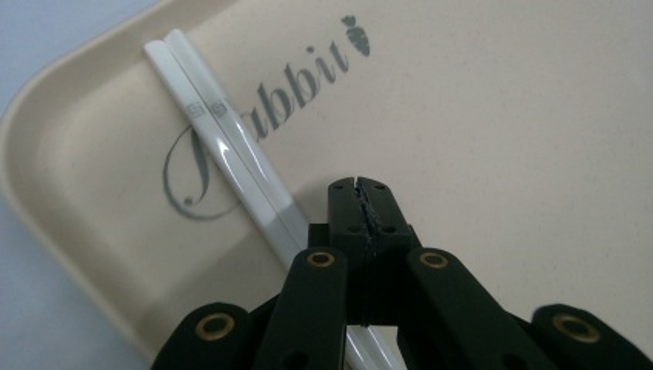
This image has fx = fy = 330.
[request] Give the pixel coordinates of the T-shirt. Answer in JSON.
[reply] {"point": null}
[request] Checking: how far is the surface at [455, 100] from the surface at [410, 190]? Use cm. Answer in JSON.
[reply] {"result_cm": 4.5}
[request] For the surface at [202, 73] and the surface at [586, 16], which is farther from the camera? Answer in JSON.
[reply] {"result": "surface at [586, 16]"}
